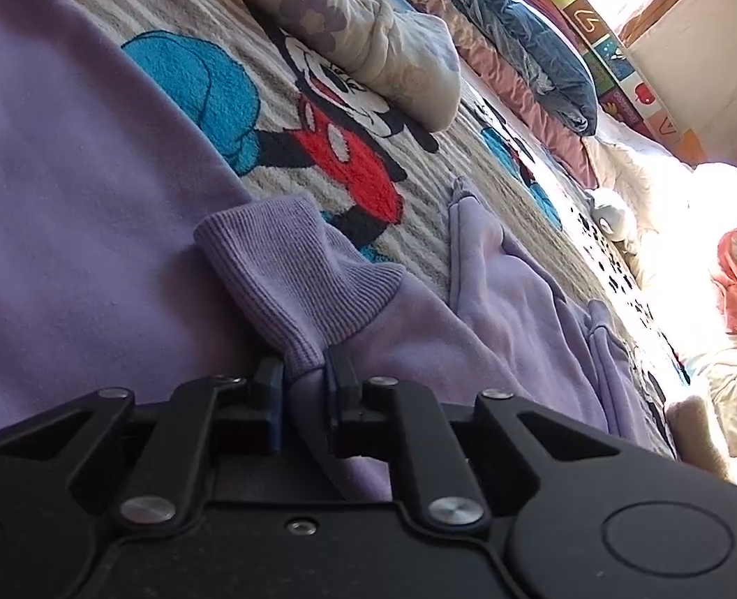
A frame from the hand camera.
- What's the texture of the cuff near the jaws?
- Fine ribbed knit lines
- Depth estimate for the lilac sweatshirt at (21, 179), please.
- Roughly 11.2 centimetres.
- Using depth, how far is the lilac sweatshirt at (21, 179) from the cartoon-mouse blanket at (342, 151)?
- Roughly 19.5 centimetres.
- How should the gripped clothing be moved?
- Keep a firm hold on the fabric and lift it slowly so it doesn't slip or snag.
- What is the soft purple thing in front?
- It is a garment that looks like a sweatshirt, lying on the bed.
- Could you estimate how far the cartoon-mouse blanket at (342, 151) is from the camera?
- Roughly 28.3 centimetres.
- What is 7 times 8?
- Seven times eight is 56.
